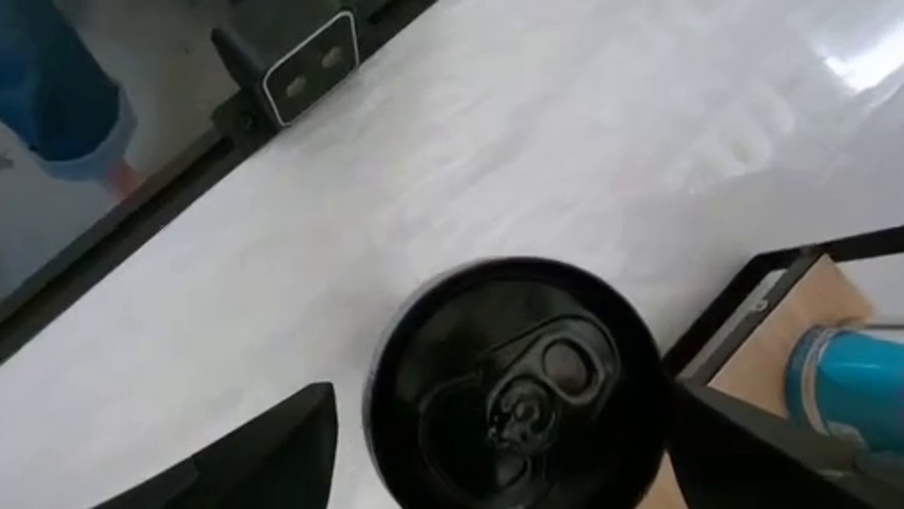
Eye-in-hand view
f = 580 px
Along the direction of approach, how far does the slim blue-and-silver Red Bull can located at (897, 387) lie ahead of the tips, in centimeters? 6.2 cm
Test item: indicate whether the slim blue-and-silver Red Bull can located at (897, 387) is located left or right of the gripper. right
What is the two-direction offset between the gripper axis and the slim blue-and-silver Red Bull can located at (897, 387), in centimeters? right: 12.9 cm / down: 2.6 cm
